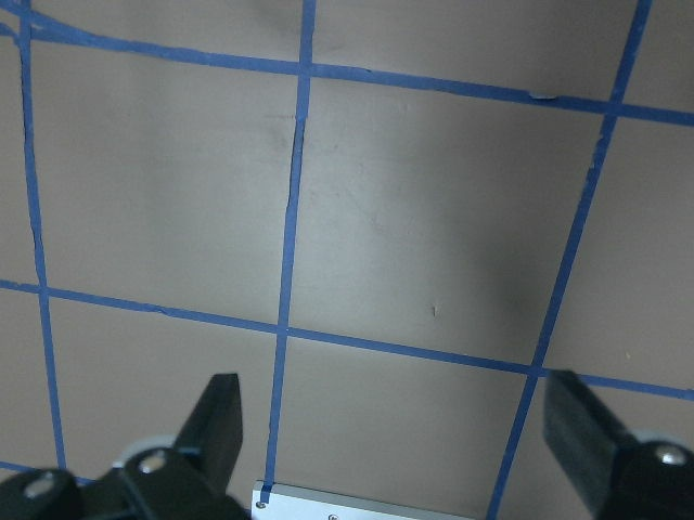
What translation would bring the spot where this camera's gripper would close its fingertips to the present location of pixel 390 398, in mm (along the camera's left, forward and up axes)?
(-23, 341, -99)

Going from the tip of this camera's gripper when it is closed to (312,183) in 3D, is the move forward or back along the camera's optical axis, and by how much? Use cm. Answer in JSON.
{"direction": "forward", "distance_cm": 27.2}

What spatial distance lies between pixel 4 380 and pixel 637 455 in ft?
2.056

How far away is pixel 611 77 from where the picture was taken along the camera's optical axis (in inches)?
14.90

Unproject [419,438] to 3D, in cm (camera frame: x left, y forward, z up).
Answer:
(-6.4, 51.4, -18.2)

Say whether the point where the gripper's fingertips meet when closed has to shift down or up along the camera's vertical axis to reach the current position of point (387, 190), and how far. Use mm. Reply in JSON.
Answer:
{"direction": "up", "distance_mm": 96}

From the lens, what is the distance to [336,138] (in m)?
0.416

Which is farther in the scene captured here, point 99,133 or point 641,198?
point 99,133

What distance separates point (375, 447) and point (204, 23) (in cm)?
42.4

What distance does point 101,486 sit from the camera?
0.329 ft

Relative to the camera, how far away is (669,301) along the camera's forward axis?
0.435m

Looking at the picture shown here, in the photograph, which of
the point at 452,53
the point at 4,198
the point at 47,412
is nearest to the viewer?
the point at 452,53

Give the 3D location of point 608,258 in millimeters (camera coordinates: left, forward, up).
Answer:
(-214, 428, 0)

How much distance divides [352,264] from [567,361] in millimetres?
217

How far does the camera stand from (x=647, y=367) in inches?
18.09

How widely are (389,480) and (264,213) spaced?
1.025ft

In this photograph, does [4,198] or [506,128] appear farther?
[4,198]

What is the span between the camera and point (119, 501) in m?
0.094

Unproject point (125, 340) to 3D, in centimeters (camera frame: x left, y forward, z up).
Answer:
(23.1, 50.9, -8.2)

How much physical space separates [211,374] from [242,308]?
0.278 ft

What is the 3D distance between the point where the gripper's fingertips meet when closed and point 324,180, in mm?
293

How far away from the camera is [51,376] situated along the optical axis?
53.5 cm

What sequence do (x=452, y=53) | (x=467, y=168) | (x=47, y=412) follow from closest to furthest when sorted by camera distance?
1. (x=452, y=53)
2. (x=467, y=168)
3. (x=47, y=412)

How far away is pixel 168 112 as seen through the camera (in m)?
0.423

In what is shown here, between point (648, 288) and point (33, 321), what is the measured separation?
1.917ft

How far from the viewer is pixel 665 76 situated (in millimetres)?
374

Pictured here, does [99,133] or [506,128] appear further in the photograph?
[99,133]
